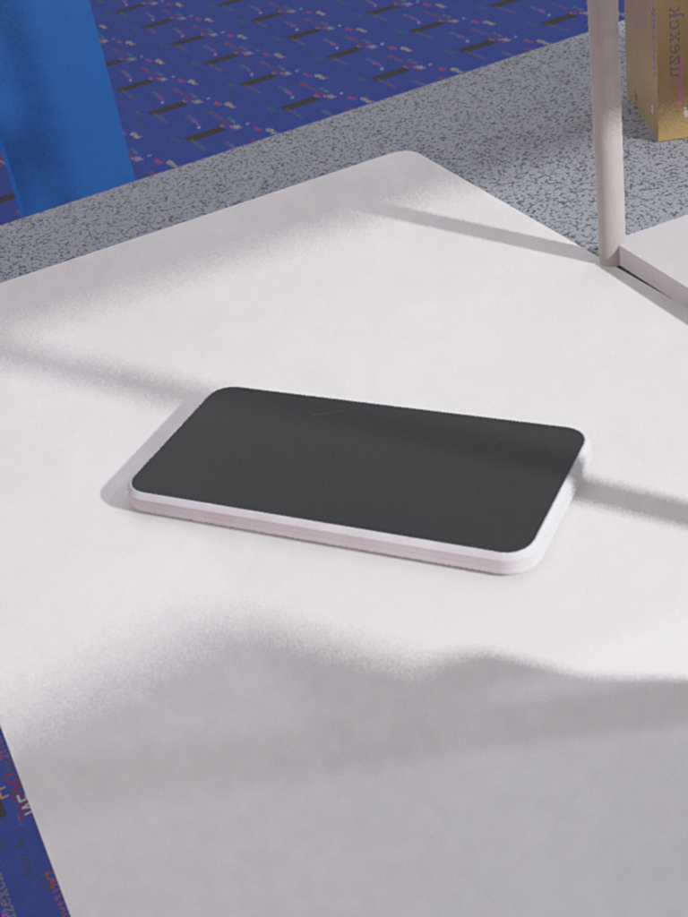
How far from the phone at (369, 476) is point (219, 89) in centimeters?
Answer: 258.4
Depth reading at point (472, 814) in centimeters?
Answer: 31.7
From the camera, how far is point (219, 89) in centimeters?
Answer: 286.2
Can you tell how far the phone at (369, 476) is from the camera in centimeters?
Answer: 42.6
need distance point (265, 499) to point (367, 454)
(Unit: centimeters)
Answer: 3.8
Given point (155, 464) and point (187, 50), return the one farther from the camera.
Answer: point (187, 50)
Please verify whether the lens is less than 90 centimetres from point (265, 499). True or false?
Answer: true
